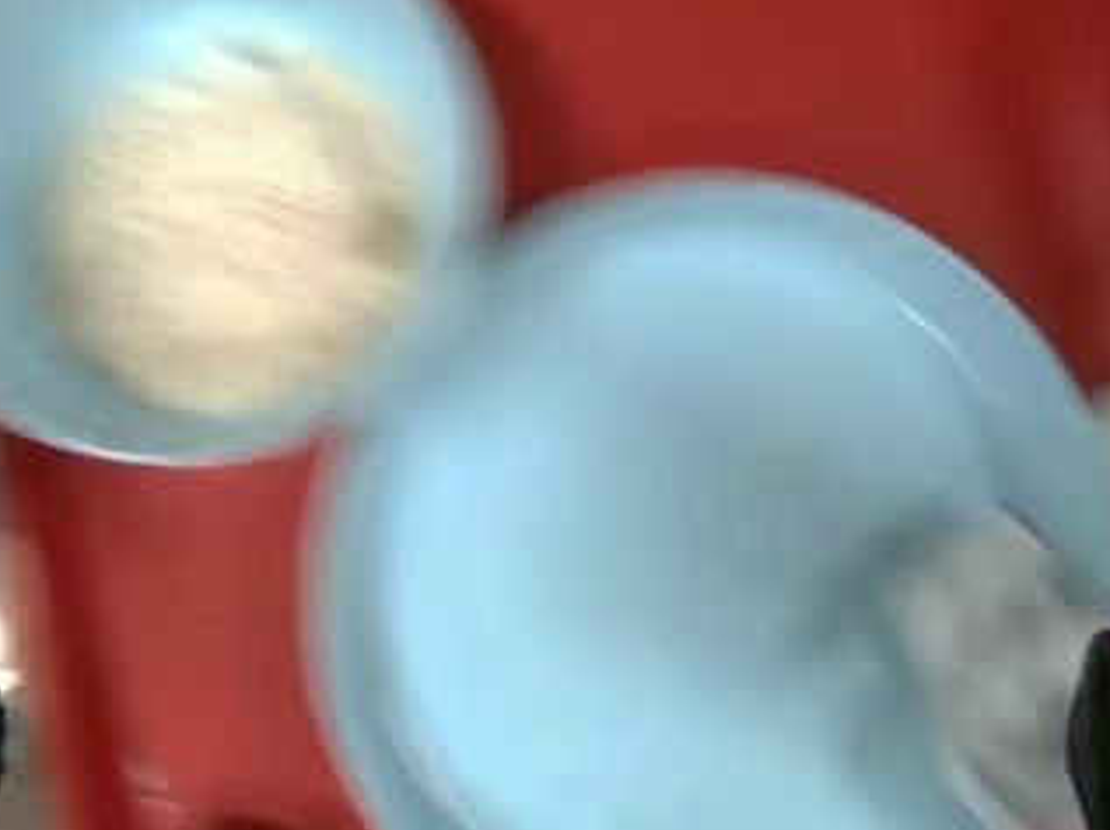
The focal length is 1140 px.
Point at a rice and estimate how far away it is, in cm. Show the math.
Pixel: (232, 201)
Edges: (50, 232), (414, 232)
Apparent size = 414 - 50 = 364 px
Real size ≈ 8.4 cm
Distance = focal length × real size / apparent size = 1140 × 8.4 / 364 = 26.3 cm
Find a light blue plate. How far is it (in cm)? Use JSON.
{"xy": [737, 386], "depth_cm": 27.7}
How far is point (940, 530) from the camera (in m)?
0.277
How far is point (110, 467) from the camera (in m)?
0.264
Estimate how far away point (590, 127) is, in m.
0.283
